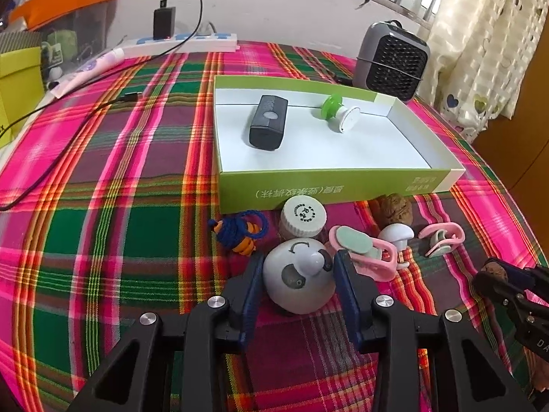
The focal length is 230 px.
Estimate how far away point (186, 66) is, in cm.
28.7
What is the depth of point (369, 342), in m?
0.064
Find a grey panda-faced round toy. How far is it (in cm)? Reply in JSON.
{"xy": [296, 281], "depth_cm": 10.7}
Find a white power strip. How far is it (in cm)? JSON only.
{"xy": [189, 45], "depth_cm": 32.7}
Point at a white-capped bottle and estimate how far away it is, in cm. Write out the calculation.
Pixel: (303, 218)
Opposite edges: (279, 218), (326, 215)
Apparent span = √((326 - 279)² + (218 - 215)²) = 47 px
True span ≈ 2.9 cm
Distance = focal length × true span / apparent span = 230 × 2.9 / 47 = 14.2 cm
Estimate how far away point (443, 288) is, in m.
0.145
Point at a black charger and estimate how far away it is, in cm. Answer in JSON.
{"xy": [164, 21], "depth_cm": 28.5}
